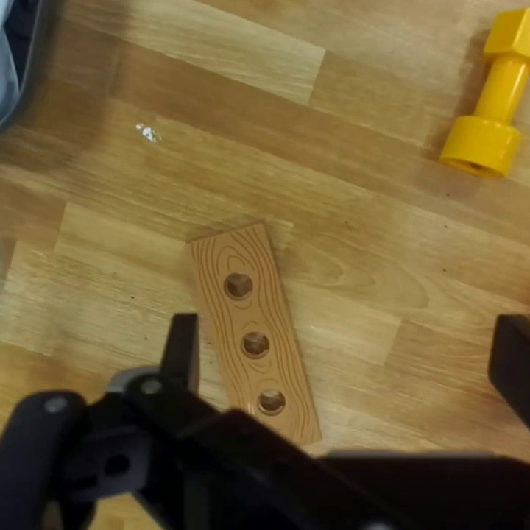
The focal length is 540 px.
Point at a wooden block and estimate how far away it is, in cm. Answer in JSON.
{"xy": [244, 310], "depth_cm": 25.9}
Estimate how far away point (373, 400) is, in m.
0.272
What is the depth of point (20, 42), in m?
0.214
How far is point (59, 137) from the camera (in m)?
0.257
